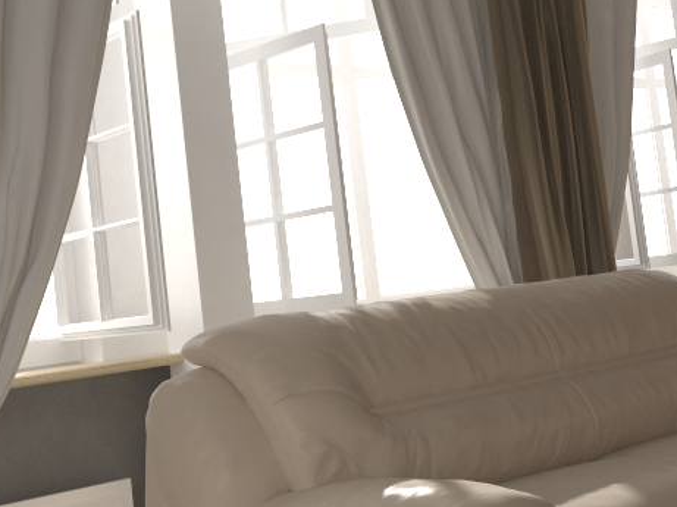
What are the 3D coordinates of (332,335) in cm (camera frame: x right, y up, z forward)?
(-1, -18, 296)

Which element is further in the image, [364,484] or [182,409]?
[182,409]

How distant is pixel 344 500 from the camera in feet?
8.12

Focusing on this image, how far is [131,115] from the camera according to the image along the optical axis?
12.1ft

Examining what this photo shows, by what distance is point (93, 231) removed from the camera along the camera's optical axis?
392 centimetres

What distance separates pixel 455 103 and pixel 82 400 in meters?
1.55

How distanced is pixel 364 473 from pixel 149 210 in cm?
123

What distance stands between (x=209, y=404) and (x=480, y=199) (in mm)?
1755

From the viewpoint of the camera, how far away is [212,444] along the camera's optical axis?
9.05 feet

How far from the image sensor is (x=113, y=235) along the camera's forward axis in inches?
167

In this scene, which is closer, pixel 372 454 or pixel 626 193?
pixel 372 454

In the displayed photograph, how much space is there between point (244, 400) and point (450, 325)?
0.58 metres

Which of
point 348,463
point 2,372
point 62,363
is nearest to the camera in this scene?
point 348,463

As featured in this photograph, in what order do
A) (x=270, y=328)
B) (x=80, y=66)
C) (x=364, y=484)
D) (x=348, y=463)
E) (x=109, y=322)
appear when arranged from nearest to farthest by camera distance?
(x=364, y=484), (x=348, y=463), (x=270, y=328), (x=80, y=66), (x=109, y=322)

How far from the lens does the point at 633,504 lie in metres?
2.58

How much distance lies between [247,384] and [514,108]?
6.40ft

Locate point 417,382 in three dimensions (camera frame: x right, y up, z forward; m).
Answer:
(0.18, -0.29, 3.00)

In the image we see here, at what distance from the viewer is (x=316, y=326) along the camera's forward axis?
117 inches

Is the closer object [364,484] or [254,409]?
[364,484]

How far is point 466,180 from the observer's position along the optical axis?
431cm

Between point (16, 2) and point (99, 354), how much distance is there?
1309 mm

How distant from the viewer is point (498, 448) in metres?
3.00

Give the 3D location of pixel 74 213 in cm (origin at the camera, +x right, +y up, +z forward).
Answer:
(-86, 13, 426)
